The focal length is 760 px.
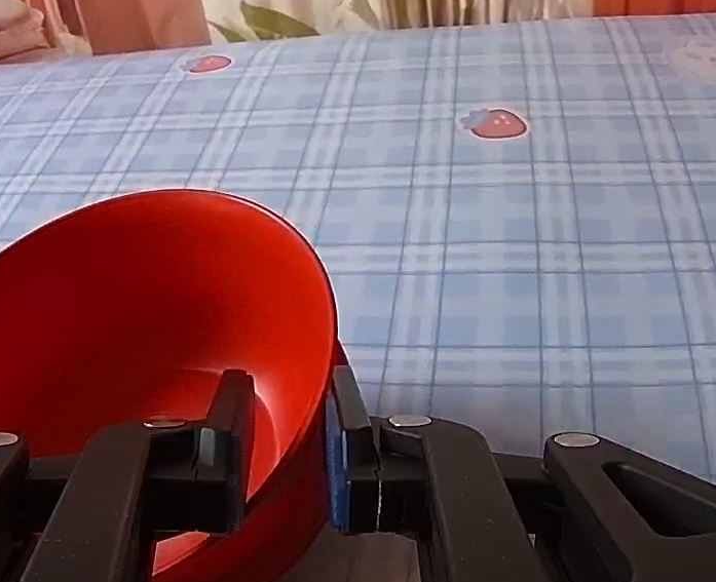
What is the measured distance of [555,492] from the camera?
0.086 meters

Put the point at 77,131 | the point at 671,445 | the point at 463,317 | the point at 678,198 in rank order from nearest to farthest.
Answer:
the point at 671,445, the point at 463,317, the point at 678,198, the point at 77,131

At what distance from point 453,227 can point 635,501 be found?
0.223 meters

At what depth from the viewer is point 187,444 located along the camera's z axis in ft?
0.327

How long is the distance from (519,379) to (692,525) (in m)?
0.168

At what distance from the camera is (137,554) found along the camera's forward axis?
2.73 inches

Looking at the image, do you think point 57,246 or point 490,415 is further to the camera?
point 490,415

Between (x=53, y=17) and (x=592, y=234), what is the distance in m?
0.481

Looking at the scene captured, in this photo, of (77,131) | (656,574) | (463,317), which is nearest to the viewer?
(656,574)

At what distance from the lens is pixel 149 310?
0.202 meters

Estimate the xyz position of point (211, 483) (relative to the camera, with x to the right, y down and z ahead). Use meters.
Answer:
(-0.019, 0.025, 0.096)

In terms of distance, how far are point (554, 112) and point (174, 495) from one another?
298 mm

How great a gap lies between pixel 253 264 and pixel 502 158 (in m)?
0.175

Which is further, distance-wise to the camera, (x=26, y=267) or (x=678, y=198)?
(x=678, y=198)

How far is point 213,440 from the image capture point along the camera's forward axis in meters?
0.100

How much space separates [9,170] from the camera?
0.371 meters

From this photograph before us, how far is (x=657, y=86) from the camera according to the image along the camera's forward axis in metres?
0.353

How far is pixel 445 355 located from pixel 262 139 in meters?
0.162

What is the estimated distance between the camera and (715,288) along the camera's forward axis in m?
0.257

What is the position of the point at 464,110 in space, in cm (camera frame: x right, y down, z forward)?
(5.2, -8.5, 35.7)

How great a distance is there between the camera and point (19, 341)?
0.193 metres

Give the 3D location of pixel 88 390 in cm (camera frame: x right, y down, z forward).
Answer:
(-7.3, 2.8, 20.0)
